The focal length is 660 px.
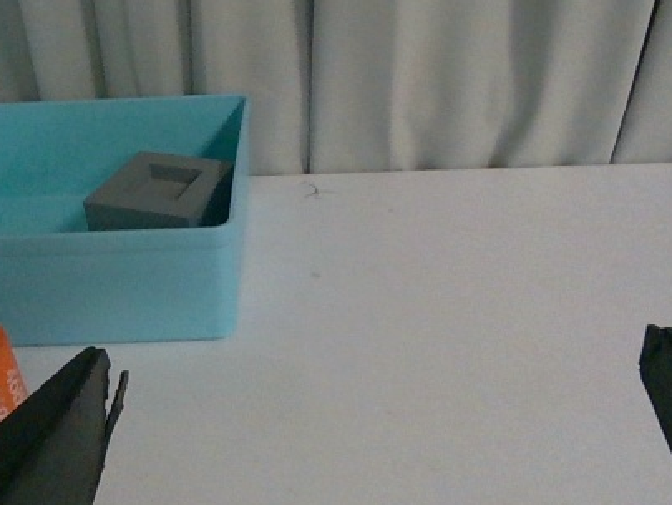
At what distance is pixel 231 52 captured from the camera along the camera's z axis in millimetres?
601

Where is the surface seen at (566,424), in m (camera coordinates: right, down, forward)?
(0.145, 0.107, 0.432)

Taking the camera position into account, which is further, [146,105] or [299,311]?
[146,105]

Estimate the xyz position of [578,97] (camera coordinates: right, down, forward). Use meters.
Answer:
(0.243, -0.156, 0.668)

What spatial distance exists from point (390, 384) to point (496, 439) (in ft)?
0.249

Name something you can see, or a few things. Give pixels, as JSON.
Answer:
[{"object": "box", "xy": [15, 271]}]

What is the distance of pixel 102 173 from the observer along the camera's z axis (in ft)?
2.110

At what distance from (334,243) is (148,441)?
0.248 m

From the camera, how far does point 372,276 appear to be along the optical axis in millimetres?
556

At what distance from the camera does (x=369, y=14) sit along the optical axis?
1.906 ft

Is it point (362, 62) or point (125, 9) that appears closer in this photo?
point (125, 9)

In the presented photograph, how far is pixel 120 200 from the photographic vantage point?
0.484 m

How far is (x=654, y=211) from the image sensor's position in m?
0.641

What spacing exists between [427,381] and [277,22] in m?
0.348

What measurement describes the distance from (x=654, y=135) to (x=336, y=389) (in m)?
0.464

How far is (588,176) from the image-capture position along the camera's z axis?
0.699 m

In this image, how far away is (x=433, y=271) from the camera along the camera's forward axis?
22.12 inches
